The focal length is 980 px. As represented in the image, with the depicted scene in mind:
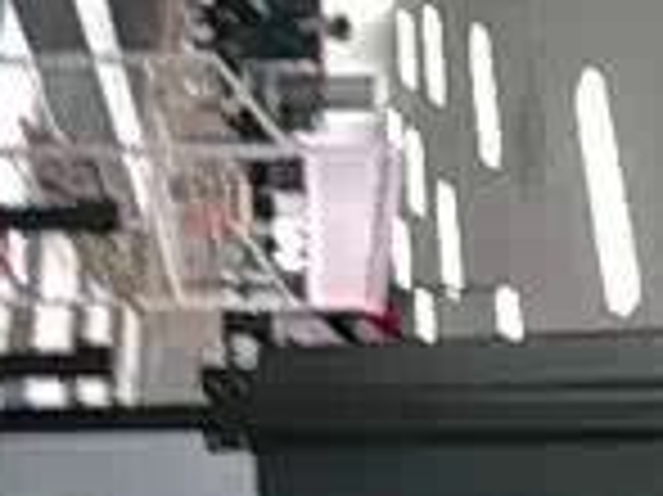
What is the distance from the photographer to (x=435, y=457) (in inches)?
59.44

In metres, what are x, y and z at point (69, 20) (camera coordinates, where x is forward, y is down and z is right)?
(5.254, -1.234, -1.424)

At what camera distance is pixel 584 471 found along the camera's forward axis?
152.7 cm

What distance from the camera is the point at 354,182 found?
2136 millimetres

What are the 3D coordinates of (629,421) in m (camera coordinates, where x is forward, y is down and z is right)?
(1.491, 0.258, 0.434)

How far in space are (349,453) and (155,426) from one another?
0.300 metres

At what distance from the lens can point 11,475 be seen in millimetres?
2237

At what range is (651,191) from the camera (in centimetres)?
444.1

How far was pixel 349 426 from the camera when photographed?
1.471 metres

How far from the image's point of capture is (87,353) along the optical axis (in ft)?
5.918

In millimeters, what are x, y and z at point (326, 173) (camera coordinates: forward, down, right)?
(2113, -156, -16)

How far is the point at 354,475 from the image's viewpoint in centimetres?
150.9

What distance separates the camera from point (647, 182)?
4.532 meters
